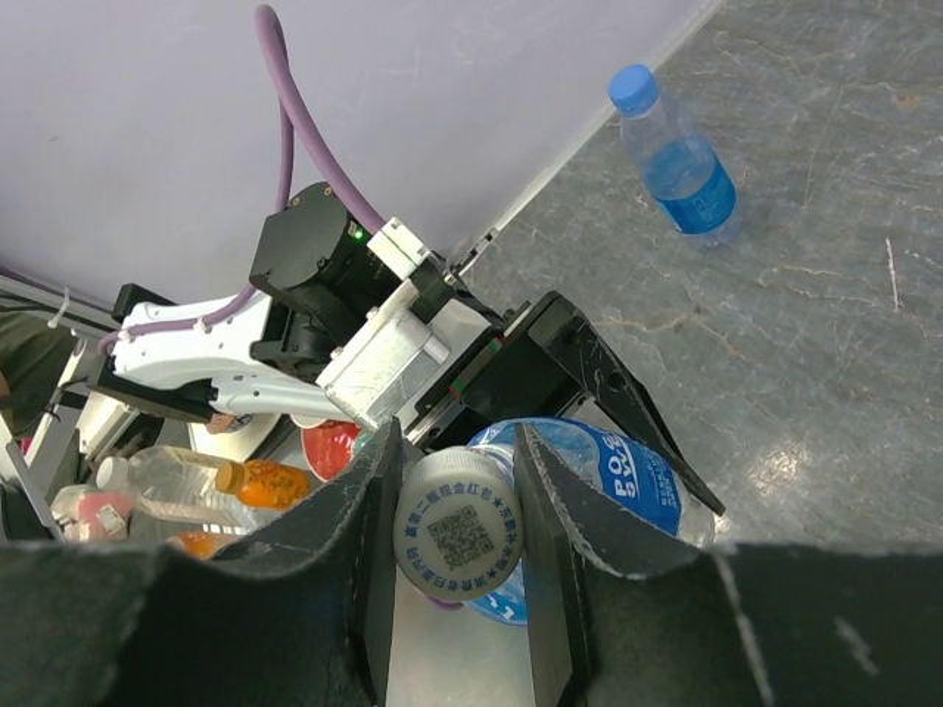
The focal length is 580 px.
Question: If this photo were converted to a disparity image with closer points shown lighter, which would be darker, the white cap at (457, 526) or the bottle at (682, 173)?
Answer: the bottle

Question: If something is placed just left of the white cap at (457, 526) in the picture, is it on the side of the white cap at (457, 526) that faces the blue cap at (634, 87)?
Answer: no

Question: If something were placed exactly halfway between the blue cap at (634, 87) and the white cap at (457, 526), would it appear to the left of the blue cap at (634, 87)?
Answer: yes

Question: To get the blue cap at (634, 87) sharp after focusing on the white cap at (457, 526), would the focus have to move farther out?
Answer: yes

